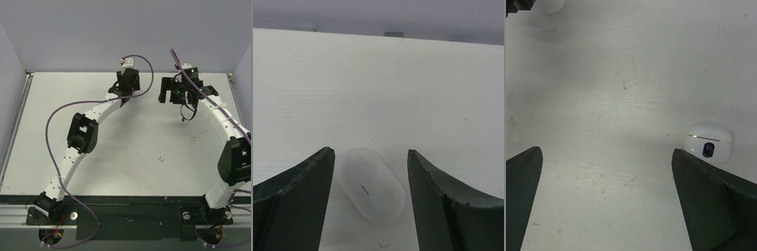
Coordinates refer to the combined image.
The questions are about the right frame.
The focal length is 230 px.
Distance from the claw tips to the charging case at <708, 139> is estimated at 17.6 centimeters.
